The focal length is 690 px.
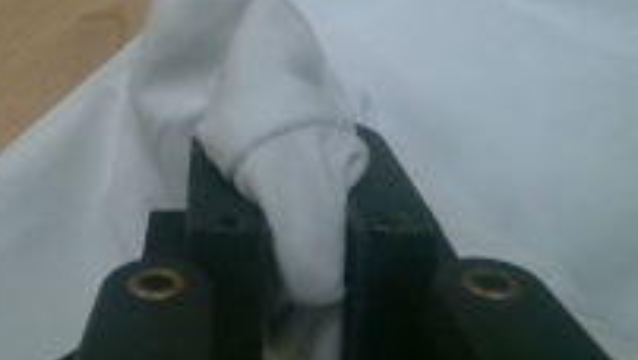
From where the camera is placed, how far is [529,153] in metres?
0.112

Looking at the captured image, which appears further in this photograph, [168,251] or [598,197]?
[598,197]

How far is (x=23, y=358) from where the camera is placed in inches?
3.41

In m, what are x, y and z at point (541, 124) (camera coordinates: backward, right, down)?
(-0.115, 0.035, -0.009)

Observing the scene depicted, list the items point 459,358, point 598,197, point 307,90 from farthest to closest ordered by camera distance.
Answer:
point 598,197, point 307,90, point 459,358

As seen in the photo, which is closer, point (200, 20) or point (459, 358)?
point (459, 358)

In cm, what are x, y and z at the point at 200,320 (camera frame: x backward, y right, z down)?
(-6.7, -1.2, 1.4)

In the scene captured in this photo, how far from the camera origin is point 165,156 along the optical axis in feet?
0.318

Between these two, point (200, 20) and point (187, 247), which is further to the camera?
point (200, 20)

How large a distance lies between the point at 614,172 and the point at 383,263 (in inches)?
2.15

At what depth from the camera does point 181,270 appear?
7.4cm

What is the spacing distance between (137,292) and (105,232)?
0.091 feet

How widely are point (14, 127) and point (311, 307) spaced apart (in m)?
0.069

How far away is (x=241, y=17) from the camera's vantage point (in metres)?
0.097

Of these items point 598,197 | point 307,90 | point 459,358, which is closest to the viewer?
point 459,358

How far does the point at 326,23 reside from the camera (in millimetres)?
117

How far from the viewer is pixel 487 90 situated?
117mm

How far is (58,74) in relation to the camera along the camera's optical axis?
0.126 metres

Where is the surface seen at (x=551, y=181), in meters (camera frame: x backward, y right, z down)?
(-0.111, 0.035, 0.000)

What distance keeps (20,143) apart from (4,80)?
0.084 feet

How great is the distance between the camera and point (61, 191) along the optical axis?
0.096 m

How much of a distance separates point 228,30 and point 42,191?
0.036m
